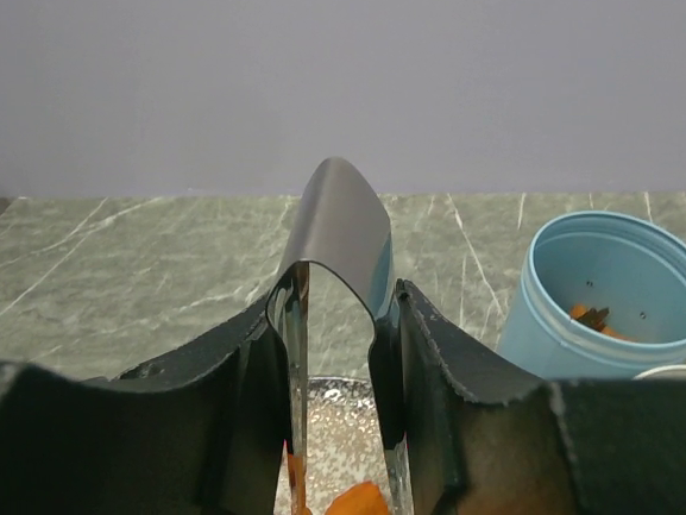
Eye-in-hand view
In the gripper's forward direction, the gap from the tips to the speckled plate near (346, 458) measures 6 mm.
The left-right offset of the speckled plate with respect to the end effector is 9 mm left.
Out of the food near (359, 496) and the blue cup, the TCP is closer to the food.
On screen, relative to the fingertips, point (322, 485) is lower.
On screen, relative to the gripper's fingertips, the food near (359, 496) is lower.
